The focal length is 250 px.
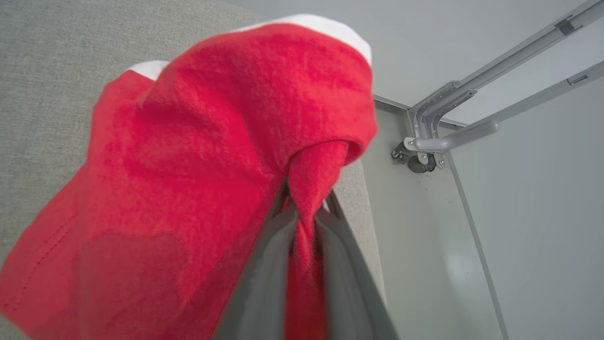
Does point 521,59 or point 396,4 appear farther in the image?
point 521,59

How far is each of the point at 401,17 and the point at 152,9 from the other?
51.1 cm

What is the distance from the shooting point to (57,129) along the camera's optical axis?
13.4 cm

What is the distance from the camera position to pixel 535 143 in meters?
0.597

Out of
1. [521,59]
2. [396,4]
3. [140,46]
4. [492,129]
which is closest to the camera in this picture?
[140,46]

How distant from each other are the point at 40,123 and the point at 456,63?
0.801 m

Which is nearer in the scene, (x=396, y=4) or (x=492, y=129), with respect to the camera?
(x=396, y=4)

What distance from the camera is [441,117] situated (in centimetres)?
83.7

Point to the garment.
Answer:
(198, 180)

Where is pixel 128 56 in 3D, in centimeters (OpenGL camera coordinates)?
(-12.1, 7.9, -16.8)

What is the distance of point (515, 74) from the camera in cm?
63.5

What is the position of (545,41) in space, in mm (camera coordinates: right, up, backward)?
(574, 304, -529)

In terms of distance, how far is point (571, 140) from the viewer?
1.745 feet

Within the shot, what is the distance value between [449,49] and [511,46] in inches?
5.87

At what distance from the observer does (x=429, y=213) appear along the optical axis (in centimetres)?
76.1

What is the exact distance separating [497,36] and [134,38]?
730mm

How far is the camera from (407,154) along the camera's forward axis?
0.774 m

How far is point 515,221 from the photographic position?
0.622 m
